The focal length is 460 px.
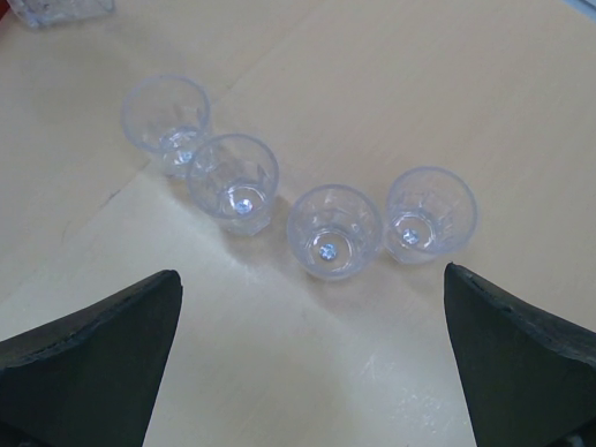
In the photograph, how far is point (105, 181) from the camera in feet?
1.29

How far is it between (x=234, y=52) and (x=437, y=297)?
0.29 meters

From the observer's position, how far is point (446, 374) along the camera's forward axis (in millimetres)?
340

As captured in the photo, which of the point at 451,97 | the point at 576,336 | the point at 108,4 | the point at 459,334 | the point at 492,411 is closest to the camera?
the point at 576,336

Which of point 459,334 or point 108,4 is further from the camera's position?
point 108,4

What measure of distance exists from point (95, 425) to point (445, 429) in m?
0.30

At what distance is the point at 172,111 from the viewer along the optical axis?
0.41 metres

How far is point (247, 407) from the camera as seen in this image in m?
0.34

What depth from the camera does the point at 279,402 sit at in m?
0.34

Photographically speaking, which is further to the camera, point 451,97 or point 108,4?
point 108,4

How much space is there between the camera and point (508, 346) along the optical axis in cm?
9.4

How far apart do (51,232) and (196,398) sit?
17.9 centimetres

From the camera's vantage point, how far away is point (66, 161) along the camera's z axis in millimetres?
399

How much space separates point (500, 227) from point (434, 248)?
6.6cm

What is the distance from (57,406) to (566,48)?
51.1 centimetres

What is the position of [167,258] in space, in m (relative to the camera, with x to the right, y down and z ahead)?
(-0.104, 0.028, 0.372)

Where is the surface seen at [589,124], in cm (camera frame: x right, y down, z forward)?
(27.2, -9.2, 40.5)

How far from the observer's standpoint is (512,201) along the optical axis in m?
0.38

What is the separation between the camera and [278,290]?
0.36m

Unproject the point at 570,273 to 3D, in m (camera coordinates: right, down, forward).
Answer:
(0.226, 0.042, 0.362)

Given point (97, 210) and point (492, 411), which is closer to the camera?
point (492, 411)

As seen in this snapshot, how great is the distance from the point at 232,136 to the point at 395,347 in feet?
0.66

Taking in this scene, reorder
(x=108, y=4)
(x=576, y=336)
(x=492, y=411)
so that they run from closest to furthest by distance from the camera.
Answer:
(x=576, y=336) < (x=492, y=411) < (x=108, y=4)
